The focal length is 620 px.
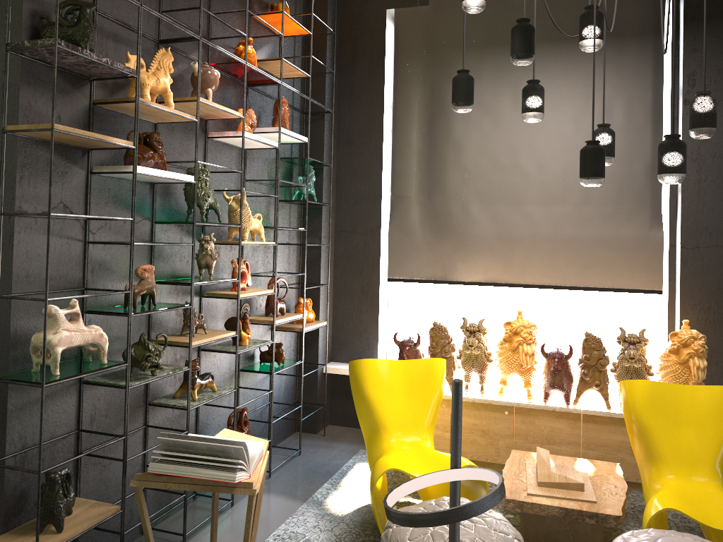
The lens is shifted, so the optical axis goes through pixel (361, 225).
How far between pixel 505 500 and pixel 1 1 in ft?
11.1

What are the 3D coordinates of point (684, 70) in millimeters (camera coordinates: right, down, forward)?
(2348, -1126, 4540)

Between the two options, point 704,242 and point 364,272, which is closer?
point 704,242

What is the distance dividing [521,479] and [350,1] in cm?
416

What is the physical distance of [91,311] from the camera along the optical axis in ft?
9.84

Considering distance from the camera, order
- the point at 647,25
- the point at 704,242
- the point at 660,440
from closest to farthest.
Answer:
1. the point at 660,440
2. the point at 704,242
3. the point at 647,25

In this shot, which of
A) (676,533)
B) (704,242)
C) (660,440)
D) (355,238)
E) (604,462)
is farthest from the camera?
(355,238)

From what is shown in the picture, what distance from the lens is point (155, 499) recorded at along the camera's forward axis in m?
3.54

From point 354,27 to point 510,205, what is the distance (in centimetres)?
212

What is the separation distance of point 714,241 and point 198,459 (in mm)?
3756

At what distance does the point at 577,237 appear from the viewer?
4.94 metres

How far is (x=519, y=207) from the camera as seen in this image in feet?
16.7

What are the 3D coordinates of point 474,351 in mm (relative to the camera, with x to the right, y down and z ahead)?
(820, 908, 4521)

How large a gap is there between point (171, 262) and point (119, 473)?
1161 millimetres

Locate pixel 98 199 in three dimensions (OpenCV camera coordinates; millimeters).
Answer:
(-1297, -130, 3080)

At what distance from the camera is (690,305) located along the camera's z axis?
4480 millimetres

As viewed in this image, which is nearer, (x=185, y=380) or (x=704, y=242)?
(x=185, y=380)

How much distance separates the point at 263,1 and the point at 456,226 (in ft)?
7.67

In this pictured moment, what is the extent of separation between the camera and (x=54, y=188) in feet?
9.24

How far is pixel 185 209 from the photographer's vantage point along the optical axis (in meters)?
3.77

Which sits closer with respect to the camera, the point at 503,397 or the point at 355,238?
the point at 503,397

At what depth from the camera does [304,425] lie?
533cm

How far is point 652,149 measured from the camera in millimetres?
4802
